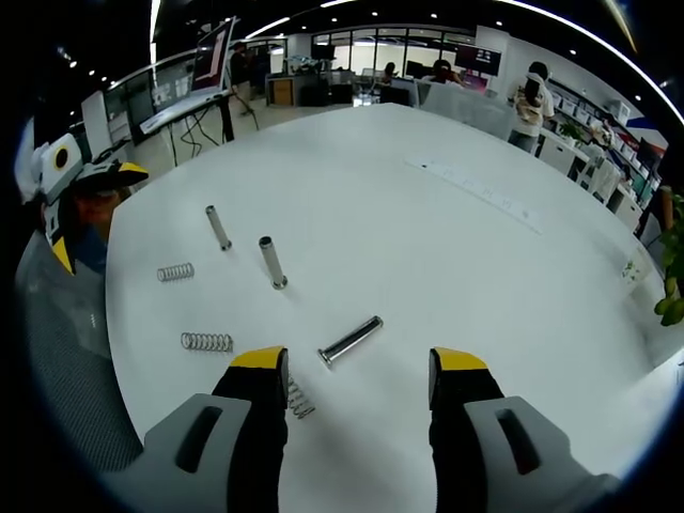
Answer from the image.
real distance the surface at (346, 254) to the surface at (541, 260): 28.7 centimeters
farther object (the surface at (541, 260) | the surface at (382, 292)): The surface at (541, 260)
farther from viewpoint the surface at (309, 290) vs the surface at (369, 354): The surface at (309, 290)
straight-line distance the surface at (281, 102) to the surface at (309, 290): 500.9 centimeters
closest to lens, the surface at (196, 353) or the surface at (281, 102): The surface at (196, 353)
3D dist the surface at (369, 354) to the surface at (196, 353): 15.8 centimeters
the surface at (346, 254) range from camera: 24.7 centimeters
